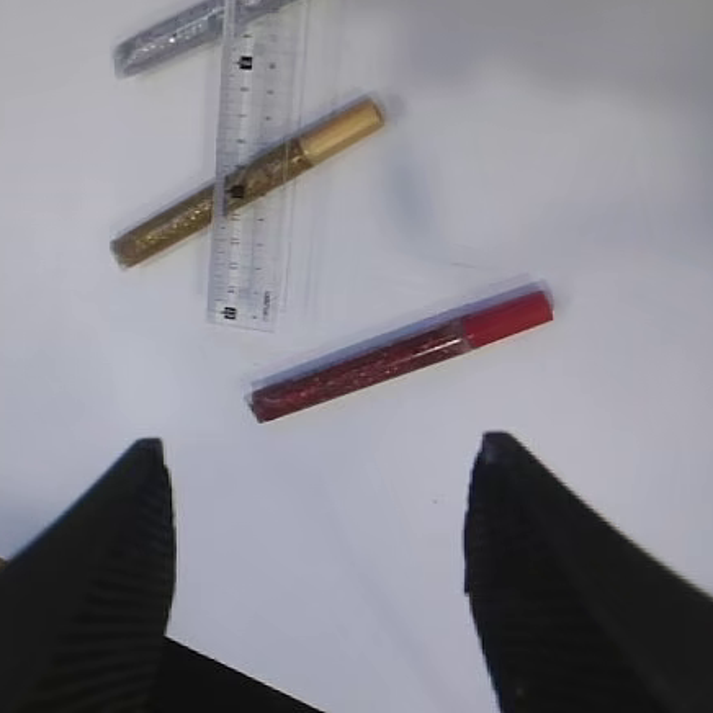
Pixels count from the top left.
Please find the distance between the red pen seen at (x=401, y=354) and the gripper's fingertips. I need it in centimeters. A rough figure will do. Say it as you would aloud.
twenty centimetres

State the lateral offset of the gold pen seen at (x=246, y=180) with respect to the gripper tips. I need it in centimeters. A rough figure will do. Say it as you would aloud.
left by two centimetres

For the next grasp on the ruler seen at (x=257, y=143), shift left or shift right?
left

